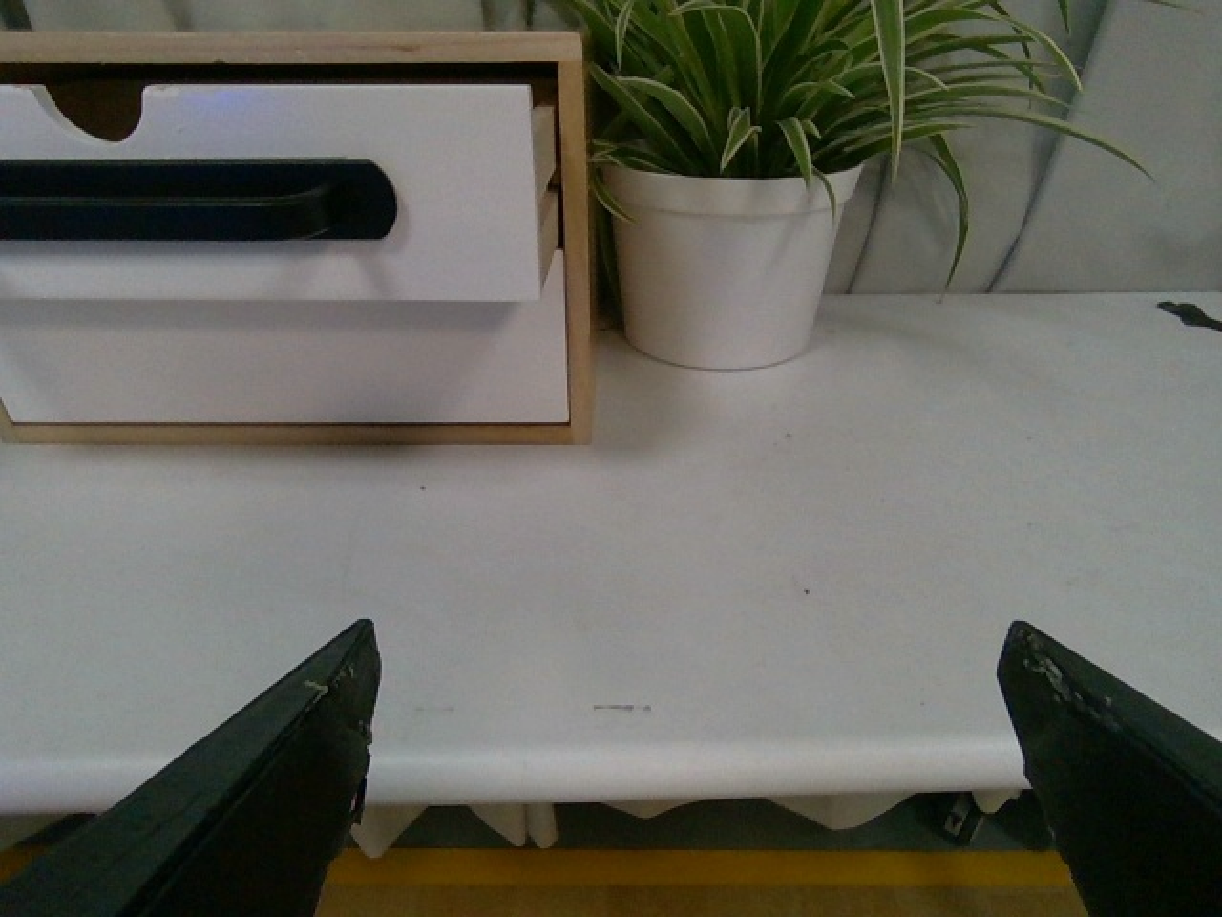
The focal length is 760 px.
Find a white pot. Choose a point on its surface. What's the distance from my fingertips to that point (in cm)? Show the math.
Where the fingertips would meet: at (671, 638), depth ≈ 10.0 cm
White pot: at (722, 256), depth ≈ 48.5 cm
Forward = object depth − fingertip depth = 48.5 − 10.0 = 38.5 cm
Right of the fingertips ≈ 6.3 cm
Down from the fingertips ≈ -15.7 cm
Straight-line distance = √(forward² + right² + down²) = √(38.5² + 6.3² + (-15.7)²) = 42.1 cm
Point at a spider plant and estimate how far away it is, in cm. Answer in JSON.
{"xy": [718, 86], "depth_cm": 46.1}
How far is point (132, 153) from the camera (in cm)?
28.9
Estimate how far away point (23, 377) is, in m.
0.426
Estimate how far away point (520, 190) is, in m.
0.287
